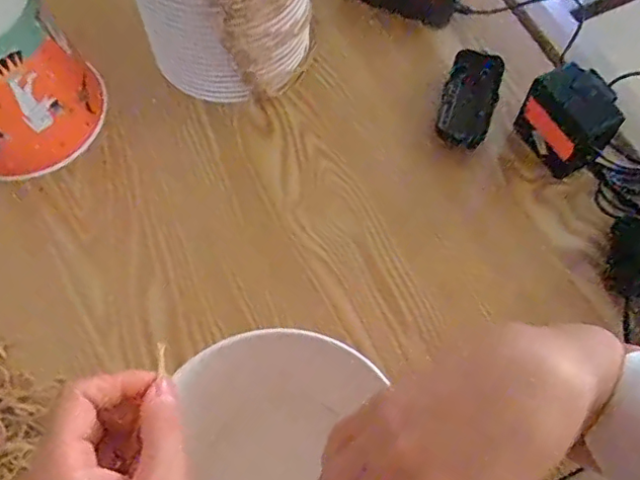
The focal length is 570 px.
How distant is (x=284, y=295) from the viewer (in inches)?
20.33

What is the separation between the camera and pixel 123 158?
1.876 feet

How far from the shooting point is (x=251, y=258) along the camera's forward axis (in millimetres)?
529

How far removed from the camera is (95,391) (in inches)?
9.82

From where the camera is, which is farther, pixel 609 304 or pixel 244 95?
pixel 244 95

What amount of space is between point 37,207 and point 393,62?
387 millimetres

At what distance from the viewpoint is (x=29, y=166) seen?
1.788ft

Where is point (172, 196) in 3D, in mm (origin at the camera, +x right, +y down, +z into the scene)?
(-140, -39, 552)

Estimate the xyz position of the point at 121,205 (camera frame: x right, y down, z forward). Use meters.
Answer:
(-0.187, -0.031, 0.546)

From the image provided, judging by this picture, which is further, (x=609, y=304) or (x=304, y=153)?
(x=304, y=153)

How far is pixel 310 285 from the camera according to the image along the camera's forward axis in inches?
20.50

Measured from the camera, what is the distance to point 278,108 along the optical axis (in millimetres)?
605

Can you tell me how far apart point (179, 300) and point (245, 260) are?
0.226 feet

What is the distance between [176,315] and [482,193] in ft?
1.026

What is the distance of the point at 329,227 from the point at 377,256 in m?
0.053

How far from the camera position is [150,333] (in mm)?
493

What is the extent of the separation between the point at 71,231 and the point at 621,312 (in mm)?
503

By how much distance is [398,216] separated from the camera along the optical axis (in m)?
0.560

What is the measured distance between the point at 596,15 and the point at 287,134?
12.63 inches

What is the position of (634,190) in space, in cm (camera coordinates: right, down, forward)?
(30.3, -4.6, 55.3)

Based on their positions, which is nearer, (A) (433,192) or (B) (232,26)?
(B) (232,26)
